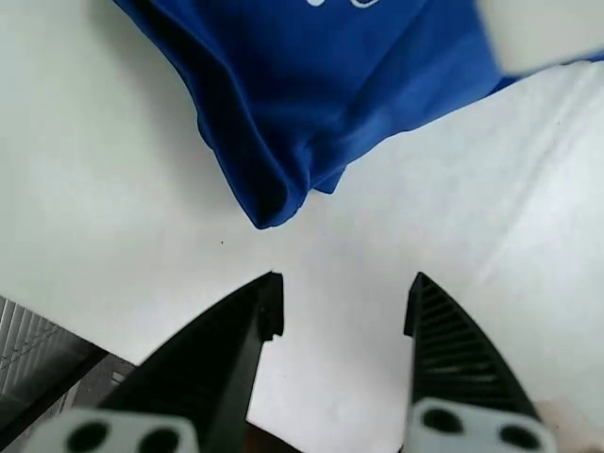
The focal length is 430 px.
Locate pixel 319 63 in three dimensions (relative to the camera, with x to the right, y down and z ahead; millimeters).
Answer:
(6, -60, 157)

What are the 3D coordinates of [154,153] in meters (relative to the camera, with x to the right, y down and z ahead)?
(-0.076, -0.037, 0.218)

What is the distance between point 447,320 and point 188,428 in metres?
0.07

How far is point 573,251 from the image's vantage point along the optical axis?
0.650 feet

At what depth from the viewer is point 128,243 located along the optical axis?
23.3cm

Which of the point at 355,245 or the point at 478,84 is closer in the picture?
the point at 478,84

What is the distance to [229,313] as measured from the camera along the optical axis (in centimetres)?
11.3

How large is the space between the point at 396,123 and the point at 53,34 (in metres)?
0.18

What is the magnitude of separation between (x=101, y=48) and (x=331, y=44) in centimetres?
12.6

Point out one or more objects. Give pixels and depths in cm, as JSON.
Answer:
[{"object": "blue shirt", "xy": [311, 85], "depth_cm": 16.0}]

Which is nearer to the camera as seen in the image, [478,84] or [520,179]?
[478,84]

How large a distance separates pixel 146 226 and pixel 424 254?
14.5cm

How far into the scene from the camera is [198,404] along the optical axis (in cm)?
8.3

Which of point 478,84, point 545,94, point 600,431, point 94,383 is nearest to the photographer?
point 478,84

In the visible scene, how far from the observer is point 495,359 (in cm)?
9.1

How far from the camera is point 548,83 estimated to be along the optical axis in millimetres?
182

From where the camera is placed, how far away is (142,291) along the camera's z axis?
23.9cm

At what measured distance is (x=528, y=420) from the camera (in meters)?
0.07
